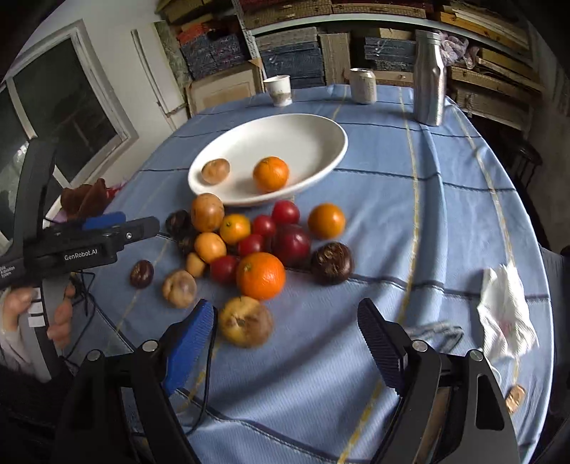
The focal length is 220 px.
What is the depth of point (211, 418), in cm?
13.4
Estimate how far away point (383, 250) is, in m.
0.207
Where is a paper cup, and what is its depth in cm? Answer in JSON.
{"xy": [278, 86], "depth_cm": 46.8}
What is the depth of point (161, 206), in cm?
35.6
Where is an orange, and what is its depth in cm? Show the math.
Pixel: (260, 274)
Edges: (236, 276), (285, 276)
Span in the image = 285 - 236 = 49 px
Real span ≈ 4.3 cm
Depth = focal length * real span / span in the image = 220 * 4.3 / 49 = 19.3 cm
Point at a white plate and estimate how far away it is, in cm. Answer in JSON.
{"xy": [311, 144], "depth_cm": 34.2}
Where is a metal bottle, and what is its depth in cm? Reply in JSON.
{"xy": [428, 84], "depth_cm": 27.2}
